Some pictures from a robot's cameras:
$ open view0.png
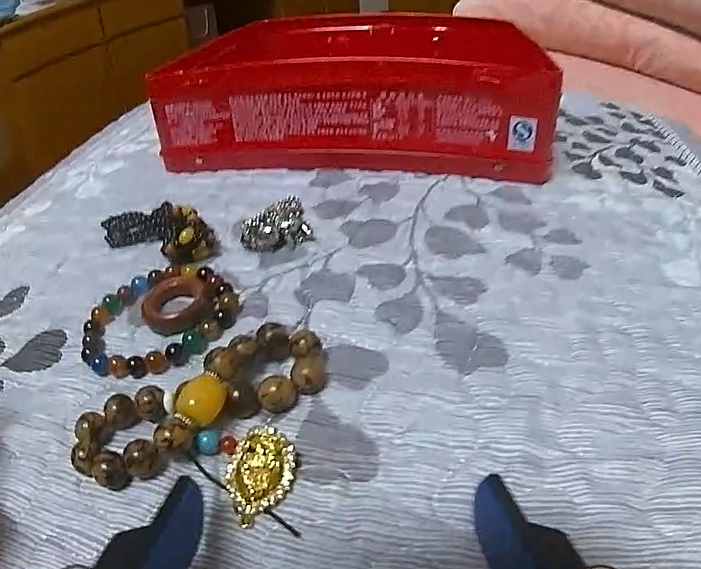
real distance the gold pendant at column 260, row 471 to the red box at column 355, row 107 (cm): 19.9
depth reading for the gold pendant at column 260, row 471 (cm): 12.8
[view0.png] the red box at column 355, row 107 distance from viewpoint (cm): 25.6
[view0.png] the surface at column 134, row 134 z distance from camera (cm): 37.7
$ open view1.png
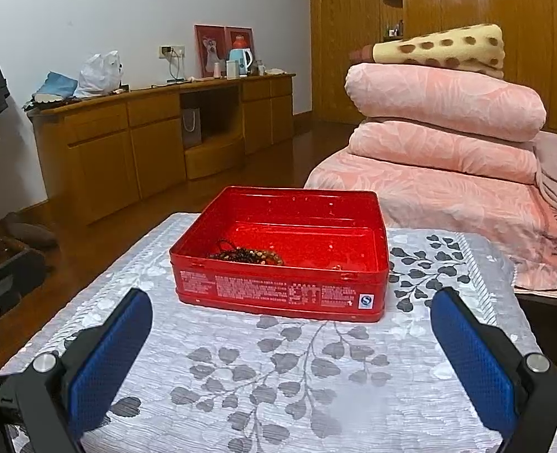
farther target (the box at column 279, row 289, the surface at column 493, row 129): surface at column 493, row 129
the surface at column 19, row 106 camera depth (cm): 138.0
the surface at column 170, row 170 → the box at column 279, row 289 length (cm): 173.8
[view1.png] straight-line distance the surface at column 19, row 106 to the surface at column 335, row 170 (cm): 170.2
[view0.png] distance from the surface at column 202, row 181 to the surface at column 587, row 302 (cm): 22.4
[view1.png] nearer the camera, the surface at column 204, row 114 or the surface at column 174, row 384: surface at column 174, row 384
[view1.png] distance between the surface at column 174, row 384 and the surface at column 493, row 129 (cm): 99.2
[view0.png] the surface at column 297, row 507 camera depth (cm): 12.1
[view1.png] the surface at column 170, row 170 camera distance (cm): 192.9
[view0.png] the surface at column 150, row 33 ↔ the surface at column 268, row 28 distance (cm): 143.5
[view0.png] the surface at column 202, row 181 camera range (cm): 28.5
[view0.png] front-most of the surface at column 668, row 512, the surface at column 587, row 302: surface at column 668, row 512
